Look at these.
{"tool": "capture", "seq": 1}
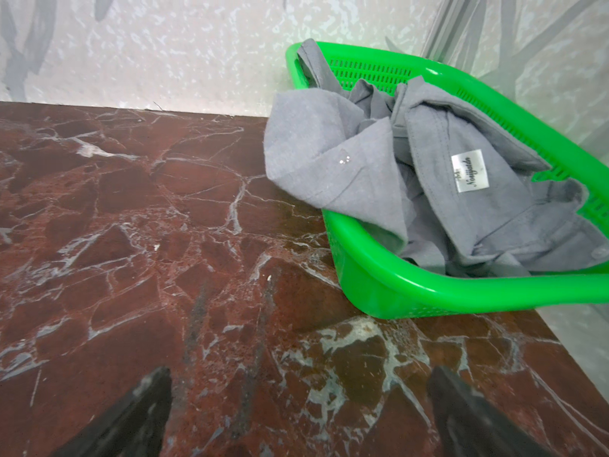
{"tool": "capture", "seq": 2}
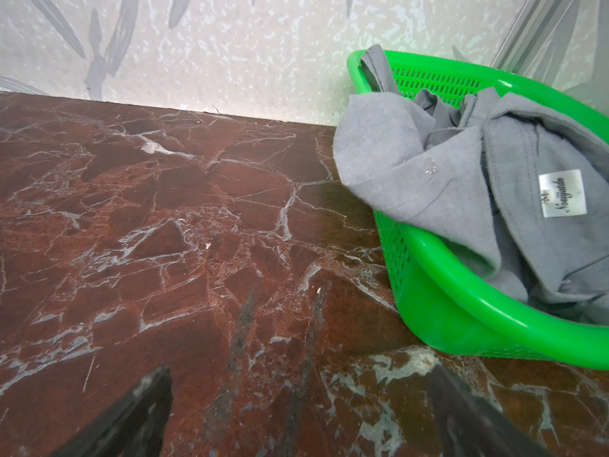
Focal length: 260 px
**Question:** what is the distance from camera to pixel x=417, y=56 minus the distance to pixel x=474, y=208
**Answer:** 23.1 centimetres

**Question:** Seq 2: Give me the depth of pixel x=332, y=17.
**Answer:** 35.0 centimetres

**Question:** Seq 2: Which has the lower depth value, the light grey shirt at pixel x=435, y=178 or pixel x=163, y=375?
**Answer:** pixel x=163, y=375

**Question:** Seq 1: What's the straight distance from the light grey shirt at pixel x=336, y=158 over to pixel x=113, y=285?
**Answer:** 19.0 centimetres

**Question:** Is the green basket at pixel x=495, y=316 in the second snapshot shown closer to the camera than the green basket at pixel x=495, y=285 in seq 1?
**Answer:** yes

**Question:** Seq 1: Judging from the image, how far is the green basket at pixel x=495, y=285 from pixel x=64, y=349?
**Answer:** 25.8 centimetres

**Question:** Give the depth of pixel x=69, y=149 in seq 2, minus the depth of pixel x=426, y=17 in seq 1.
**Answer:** -11.5 centimetres

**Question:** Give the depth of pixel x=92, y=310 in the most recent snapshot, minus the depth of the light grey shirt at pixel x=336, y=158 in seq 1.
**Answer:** 3.3 centimetres

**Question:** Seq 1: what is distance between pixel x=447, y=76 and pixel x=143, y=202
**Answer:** 43.0 centimetres

